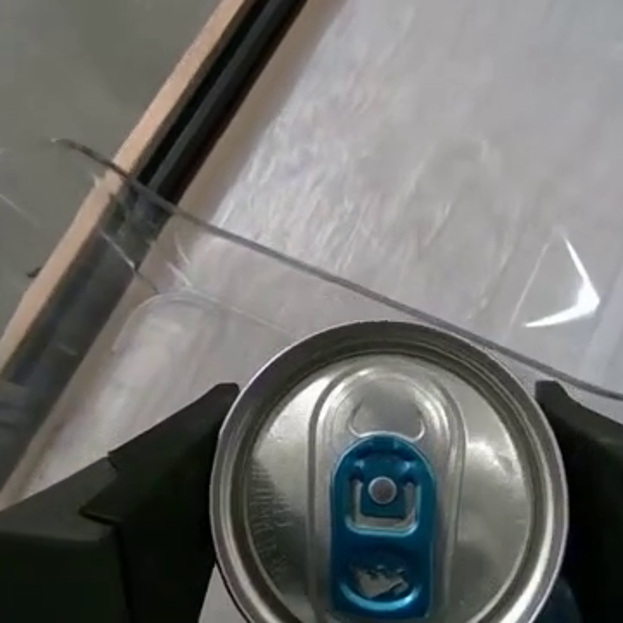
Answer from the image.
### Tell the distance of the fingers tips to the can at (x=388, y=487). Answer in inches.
The can at (x=388, y=487) lies roughly 1.2 in from the fingertips.

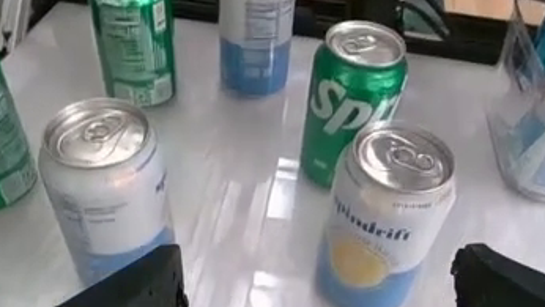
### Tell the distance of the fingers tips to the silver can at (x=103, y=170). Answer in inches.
The silver can at (x=103, y=170) lies roughly 6.7 in from the fingertips.

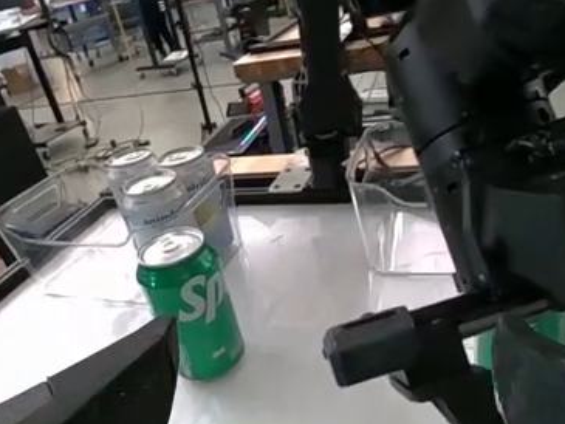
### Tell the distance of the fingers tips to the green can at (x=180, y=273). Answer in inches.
The green can at (x=180, y=273) lies roughly 11.0 in from the fingertips.

